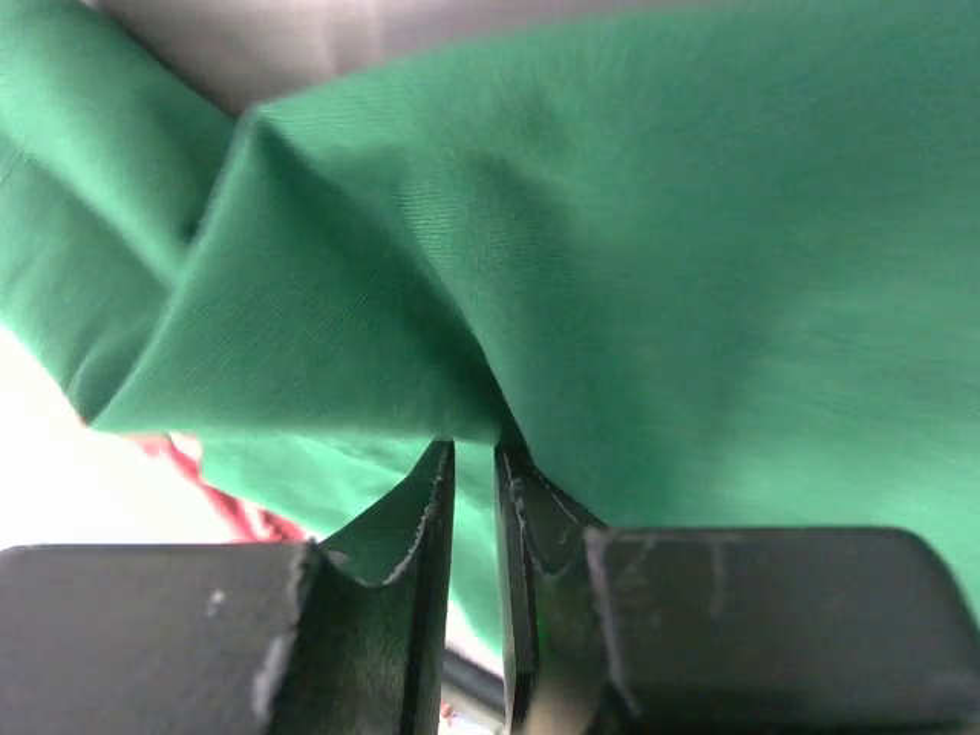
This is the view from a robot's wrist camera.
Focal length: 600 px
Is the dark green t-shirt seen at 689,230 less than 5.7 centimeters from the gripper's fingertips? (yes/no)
No
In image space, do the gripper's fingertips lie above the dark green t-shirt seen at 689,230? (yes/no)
No
